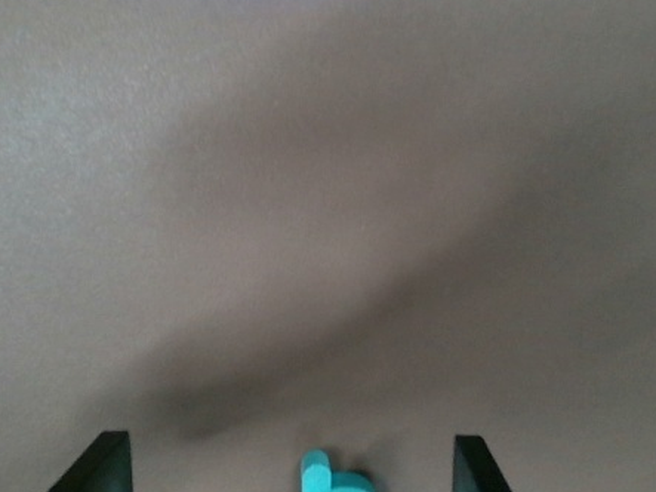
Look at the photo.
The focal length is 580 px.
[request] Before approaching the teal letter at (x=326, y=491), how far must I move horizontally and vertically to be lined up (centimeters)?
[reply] Right: 0.8 cm, down: 1.5 cm
